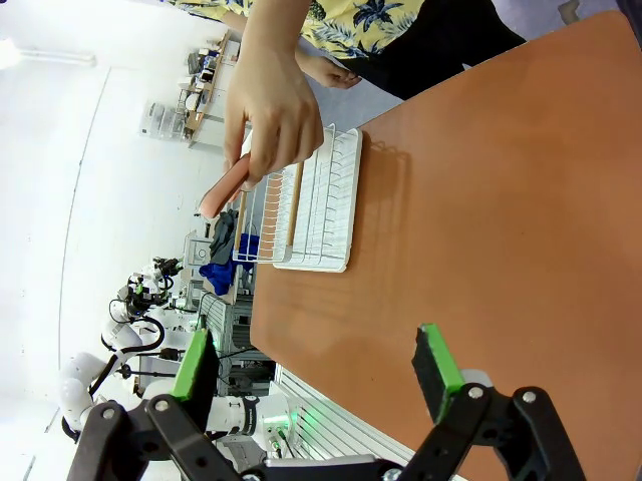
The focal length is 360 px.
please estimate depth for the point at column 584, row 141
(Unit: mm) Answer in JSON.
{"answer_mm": 326}
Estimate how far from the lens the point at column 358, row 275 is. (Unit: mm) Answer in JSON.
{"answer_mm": 711}
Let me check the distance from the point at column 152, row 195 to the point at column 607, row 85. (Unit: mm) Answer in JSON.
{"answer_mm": 5960}
